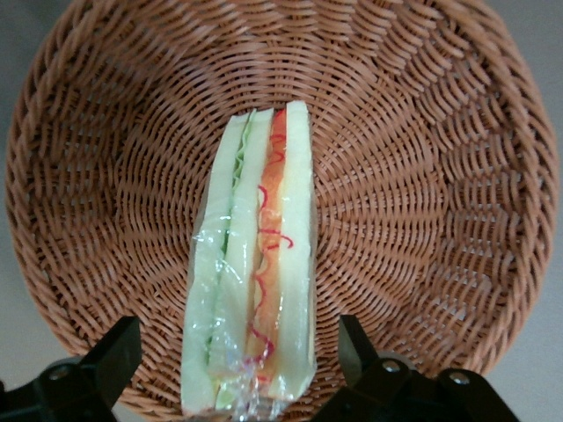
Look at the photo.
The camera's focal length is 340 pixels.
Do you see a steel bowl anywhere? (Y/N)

N

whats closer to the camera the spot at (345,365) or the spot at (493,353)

spot at (345,365)

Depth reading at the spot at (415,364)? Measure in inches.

8.2

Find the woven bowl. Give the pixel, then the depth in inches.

(422,176), 8.2 inches

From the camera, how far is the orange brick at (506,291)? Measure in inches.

No orange brick in this image

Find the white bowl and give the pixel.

Not in this picture

